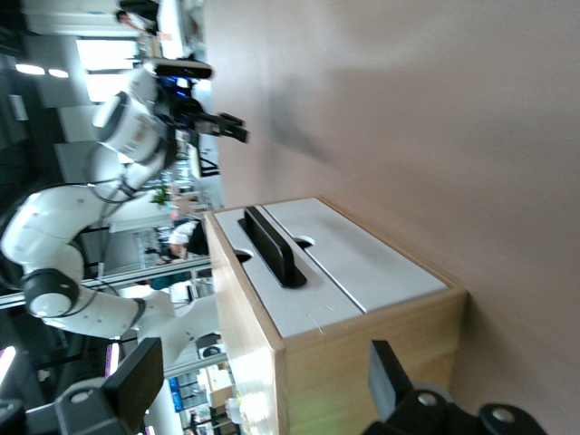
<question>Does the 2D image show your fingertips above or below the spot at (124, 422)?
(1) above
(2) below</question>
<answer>1</answer>
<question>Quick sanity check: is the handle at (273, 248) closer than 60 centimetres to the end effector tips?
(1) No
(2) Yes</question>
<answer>2</answer>
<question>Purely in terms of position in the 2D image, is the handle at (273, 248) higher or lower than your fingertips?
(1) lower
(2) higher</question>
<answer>2</answer>
